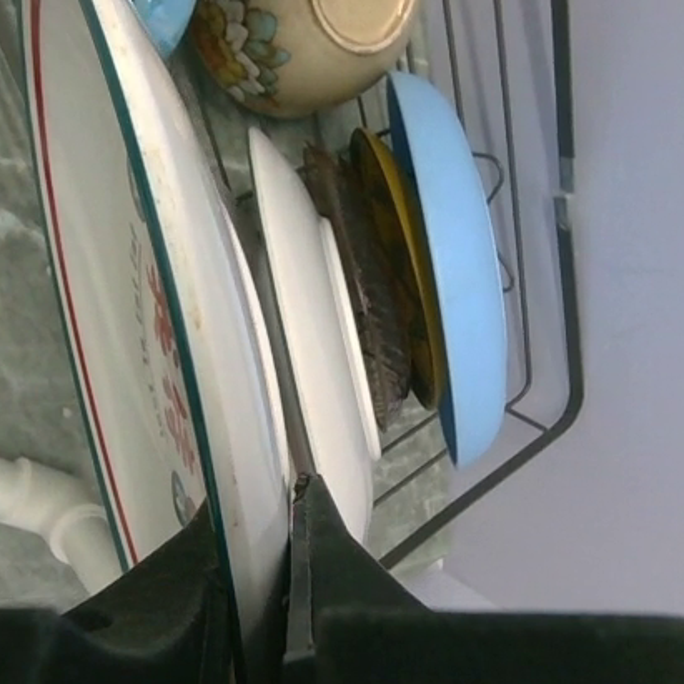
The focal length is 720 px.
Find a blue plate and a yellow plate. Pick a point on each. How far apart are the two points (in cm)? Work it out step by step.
Blue plate: pixel (425, 128), depth ≈ 28.9 cm
Yellow plate: pixel (391, 195), depth ≈ 32.4 cm
Difference across the image ≈ 1.9 cm
Depth difference = 32.4 − 28.9 = 3.5 cm
Distance = √(difference across the image² + depth difference²) = √(1.9² + 3.5²) = 4.0 cm
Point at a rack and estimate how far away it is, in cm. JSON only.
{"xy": [538, 283], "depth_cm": 43.9}
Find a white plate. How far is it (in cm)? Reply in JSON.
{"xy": [303, 262], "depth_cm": 26.2}
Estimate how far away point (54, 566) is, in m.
0.408
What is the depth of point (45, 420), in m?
0.375
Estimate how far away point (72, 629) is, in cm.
3.5
